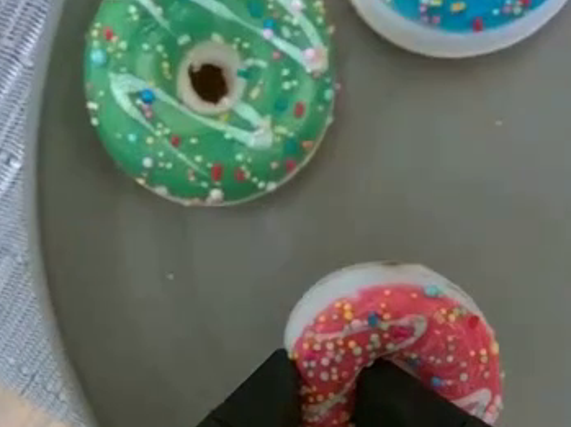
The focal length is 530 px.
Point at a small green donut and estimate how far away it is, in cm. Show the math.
Pixel: (210, 87)
Edges: (87, 94), (332, 94)
Size in pixels = 332 - 87 = 245 px
True size ~ 4.6 cm
Distance = focal length * true size / size in pixels = 530 * 4.6 / 245 = 10.0 cm
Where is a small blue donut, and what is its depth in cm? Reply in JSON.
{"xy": [460, 8], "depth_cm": 9.5}
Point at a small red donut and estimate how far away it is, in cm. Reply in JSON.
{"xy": [450, 347], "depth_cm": 9.4}
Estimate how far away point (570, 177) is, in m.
0.112
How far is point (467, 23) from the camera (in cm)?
9.6
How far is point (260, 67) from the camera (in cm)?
9.9
